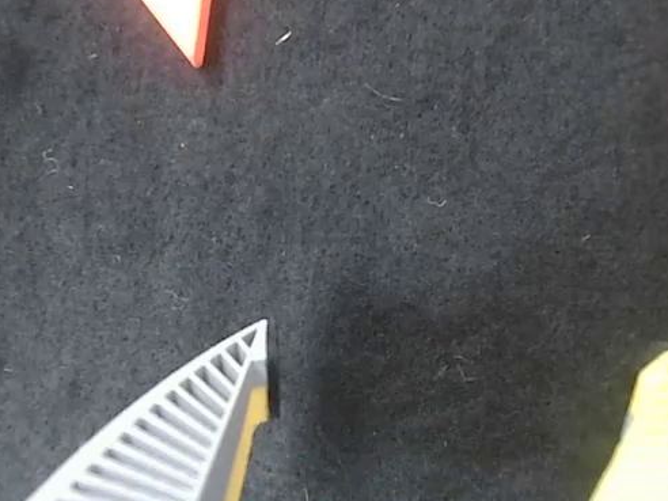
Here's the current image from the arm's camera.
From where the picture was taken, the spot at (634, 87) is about 14 cm away.
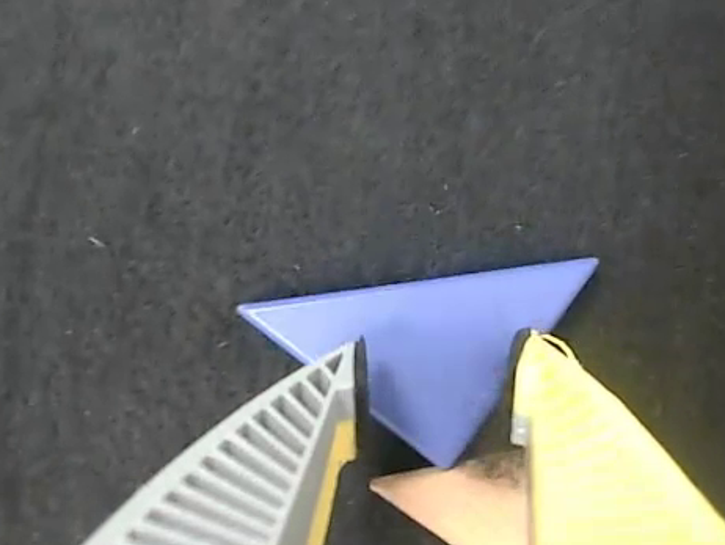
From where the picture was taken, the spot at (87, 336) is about 14 cm away.
